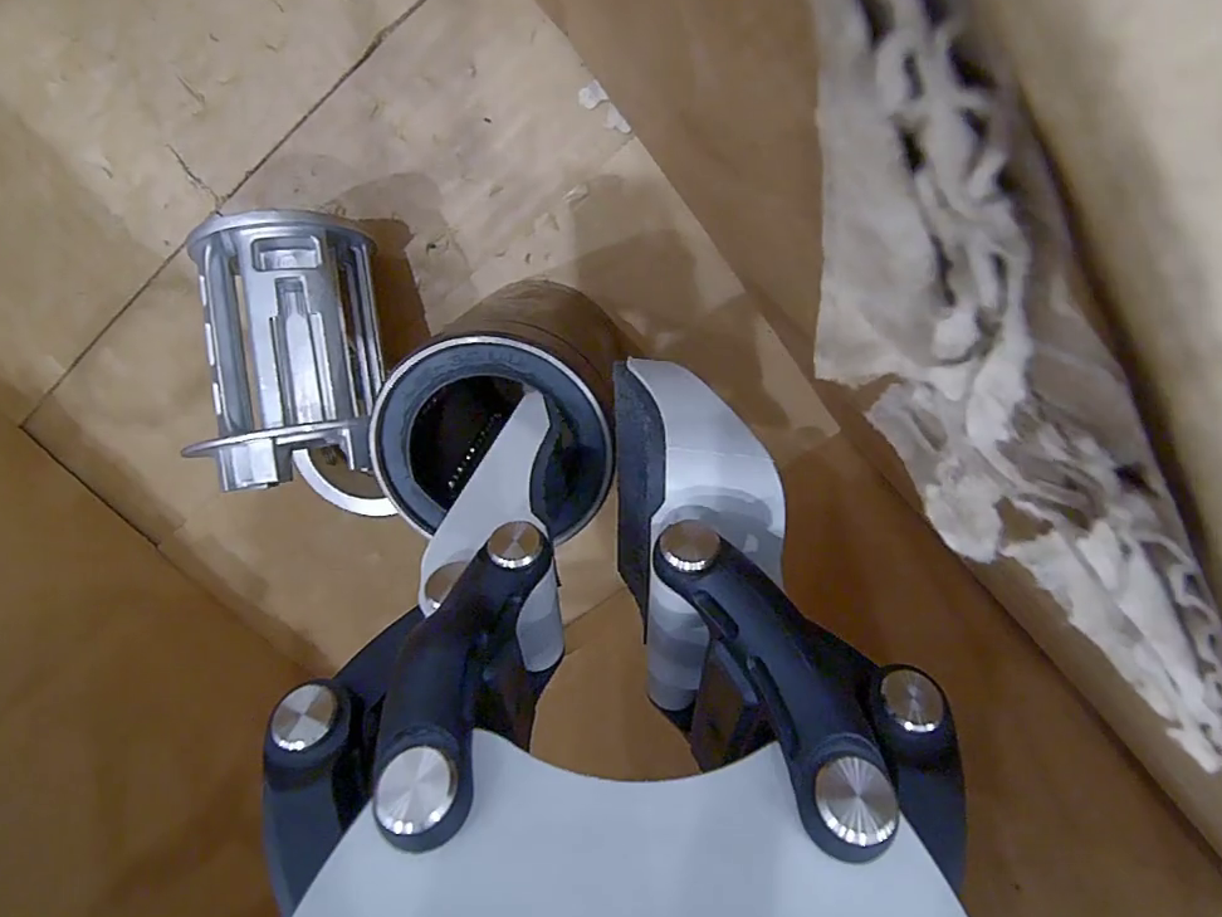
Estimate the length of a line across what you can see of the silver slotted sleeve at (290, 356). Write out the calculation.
Real size ≈ 6.6 cm
Opposite edges: (290, 210), (290, 478)
Apparent size = 478 - 210 = 268 px
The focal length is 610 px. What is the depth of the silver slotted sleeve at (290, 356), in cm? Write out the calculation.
Depth = focal length × real size / apparent size = 610 × 6.6 / 268 = 15.0 cm
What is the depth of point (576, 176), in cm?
17.6
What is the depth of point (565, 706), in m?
0.201
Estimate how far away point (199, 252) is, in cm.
14.4
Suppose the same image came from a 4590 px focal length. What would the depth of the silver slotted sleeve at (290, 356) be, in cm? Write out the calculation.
Depth = focal length × real size / apparent size = 4590 × 6.6 / 268 = 113.0 cm
